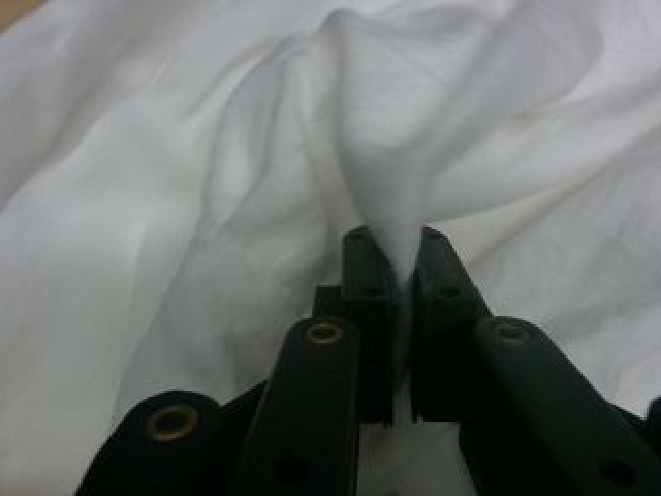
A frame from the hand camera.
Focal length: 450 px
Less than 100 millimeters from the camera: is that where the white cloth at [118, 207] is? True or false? false
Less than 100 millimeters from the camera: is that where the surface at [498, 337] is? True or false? true
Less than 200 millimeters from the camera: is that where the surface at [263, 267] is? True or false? true
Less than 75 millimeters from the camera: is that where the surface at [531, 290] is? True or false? false
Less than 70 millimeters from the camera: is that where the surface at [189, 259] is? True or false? false
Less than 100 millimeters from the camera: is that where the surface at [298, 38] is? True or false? false
